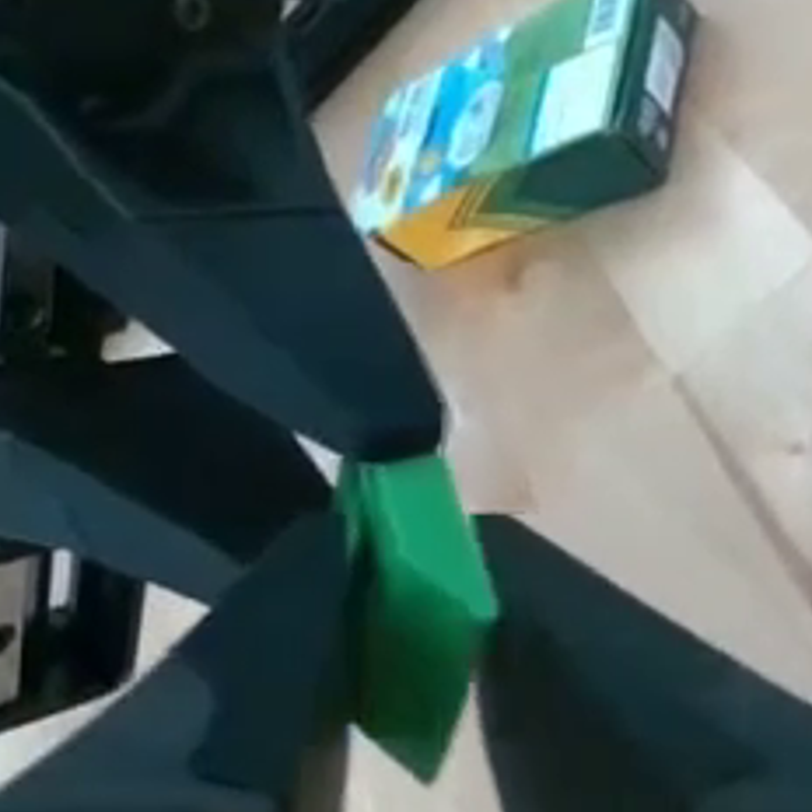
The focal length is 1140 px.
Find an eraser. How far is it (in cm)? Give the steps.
Position in the image: (414, 635)
Edges: (411, 459), (433, 777)
Size in pixels = √((433 - 411)² + (777 - 459)²) = 319 px
Actual size ≈ 2.7 cm
Depth = focal length × actual size / size in pixels = 1140 × 2.7 / 319 = 9.6 cm
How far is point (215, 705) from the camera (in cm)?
6.8
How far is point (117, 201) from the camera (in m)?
0.118
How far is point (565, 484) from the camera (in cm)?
29.3
